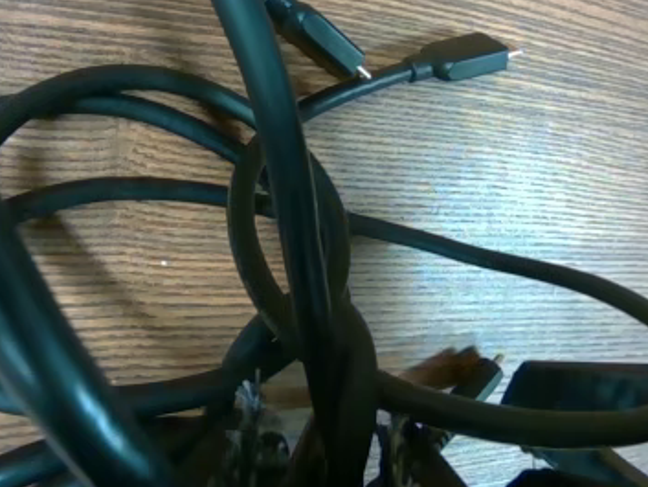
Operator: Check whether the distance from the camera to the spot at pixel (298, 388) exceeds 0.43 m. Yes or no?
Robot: no
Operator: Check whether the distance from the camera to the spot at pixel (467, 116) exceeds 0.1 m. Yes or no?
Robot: yes
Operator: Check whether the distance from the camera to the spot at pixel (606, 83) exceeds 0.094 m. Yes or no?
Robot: yes
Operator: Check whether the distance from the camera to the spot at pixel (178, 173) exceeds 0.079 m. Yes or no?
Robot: yes
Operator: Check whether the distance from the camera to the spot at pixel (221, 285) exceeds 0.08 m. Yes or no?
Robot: yes
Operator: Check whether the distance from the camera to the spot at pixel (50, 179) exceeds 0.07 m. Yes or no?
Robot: yes
